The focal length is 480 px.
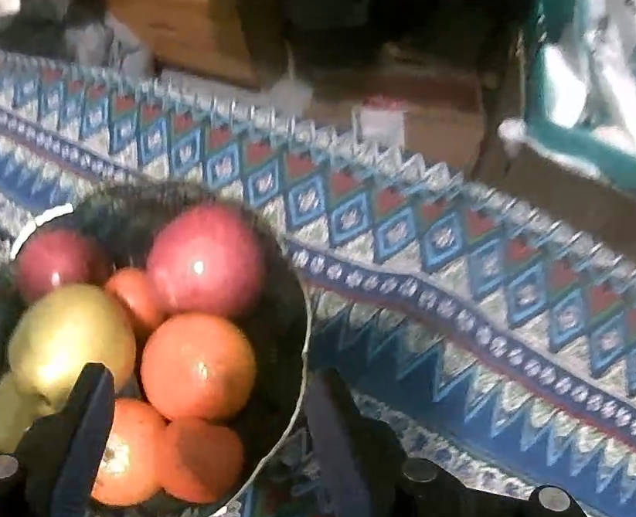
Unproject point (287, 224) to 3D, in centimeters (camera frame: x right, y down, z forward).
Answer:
(-2.2, -2.4, 34.2)

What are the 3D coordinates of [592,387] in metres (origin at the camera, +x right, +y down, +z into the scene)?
(0.190, 0.083, 0.275)

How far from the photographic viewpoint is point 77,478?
0.072 metres

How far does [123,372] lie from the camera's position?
238 millimetres

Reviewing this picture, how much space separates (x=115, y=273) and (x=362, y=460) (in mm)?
255

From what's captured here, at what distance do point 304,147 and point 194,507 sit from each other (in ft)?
0.847

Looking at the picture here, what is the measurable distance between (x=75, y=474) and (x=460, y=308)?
0.817 feet

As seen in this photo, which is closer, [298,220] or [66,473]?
[66,473]

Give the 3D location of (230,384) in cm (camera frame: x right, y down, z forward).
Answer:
(-4.6, 6.8, 24.9)

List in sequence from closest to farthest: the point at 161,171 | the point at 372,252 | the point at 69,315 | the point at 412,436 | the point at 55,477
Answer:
the point at 55,477 → the point at 69,315 → the point at 412,436 → the point at 372,252 → the point at 161,171

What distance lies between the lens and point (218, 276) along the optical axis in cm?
25.4

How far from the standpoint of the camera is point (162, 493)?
0.237 metres

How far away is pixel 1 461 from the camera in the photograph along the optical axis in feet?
0.211

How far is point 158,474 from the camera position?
22.4 centimetres

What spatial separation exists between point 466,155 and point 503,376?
1.510ft

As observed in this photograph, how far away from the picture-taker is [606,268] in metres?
0.292

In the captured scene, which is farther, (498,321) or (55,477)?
(498,321)

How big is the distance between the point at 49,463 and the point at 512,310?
28.4 centimetres

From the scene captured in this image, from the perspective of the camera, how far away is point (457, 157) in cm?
67.2

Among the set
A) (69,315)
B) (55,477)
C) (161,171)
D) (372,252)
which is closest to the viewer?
(55,477)

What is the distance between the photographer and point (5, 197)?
14.83 inches

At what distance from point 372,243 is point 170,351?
5.97 inches

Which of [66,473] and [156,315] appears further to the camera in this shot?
[156,315]
